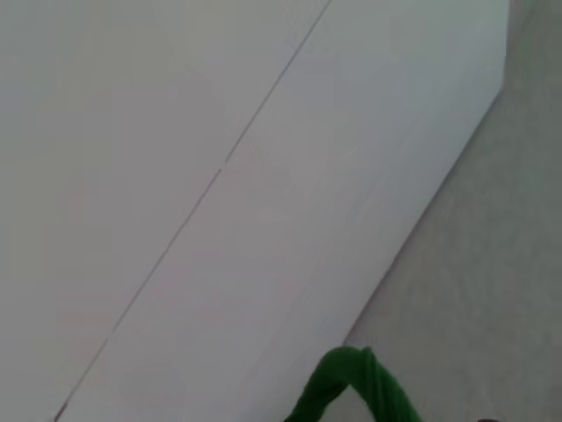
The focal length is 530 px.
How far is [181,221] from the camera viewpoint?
1.674 ft

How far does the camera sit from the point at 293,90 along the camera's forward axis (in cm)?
55.4

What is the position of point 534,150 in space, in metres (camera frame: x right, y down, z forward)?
(0.545, -0.132, 1.137)

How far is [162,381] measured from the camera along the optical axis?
2.009 feet

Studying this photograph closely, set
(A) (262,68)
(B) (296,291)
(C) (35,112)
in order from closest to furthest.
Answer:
(C) (35,112) < (A) (262,68) < (B) (296,291)

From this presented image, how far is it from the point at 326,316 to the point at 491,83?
0.601 meters

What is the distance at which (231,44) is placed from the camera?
1.492 ft

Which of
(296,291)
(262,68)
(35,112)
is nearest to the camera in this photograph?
(35,112)

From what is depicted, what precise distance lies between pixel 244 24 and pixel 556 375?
92.0 centimetres

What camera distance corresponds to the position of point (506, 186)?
1145 millimetres

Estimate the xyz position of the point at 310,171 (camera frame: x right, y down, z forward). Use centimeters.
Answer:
(4.4, -5.2, 66.3)

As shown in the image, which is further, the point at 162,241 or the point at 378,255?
the point at 378,255

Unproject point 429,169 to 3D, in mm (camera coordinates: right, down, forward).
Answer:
(302, -86, 1050)

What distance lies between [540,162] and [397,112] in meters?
0.497

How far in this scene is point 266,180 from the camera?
59.3 cm

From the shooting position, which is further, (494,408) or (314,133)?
(494,408)

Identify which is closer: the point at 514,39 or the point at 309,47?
the point at 309,47

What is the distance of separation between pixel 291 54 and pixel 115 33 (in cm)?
19.7

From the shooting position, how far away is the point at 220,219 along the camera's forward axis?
558 mm

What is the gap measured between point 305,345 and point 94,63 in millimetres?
679

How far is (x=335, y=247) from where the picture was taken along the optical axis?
84.3cm

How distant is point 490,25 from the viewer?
3.115 feet

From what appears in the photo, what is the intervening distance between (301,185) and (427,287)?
0.610 meters
